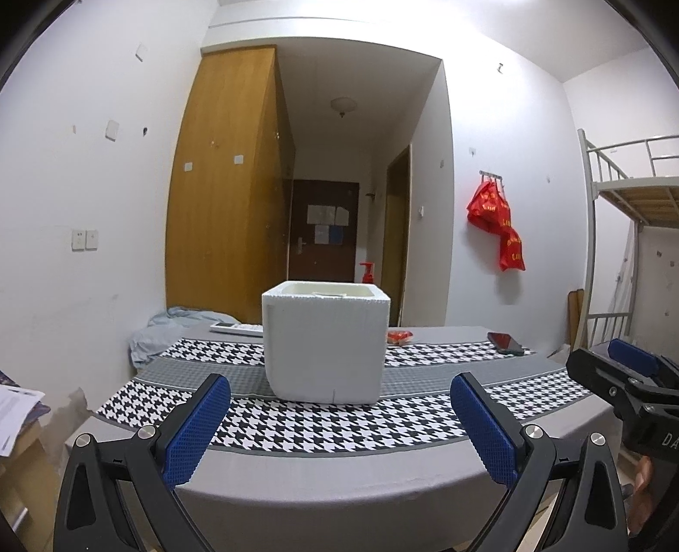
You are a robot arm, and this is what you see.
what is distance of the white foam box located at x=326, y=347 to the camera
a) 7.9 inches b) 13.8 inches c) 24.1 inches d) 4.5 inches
b
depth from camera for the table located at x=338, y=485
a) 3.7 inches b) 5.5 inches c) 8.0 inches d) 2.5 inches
c
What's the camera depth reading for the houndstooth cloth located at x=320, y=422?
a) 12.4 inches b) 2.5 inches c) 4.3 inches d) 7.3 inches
a
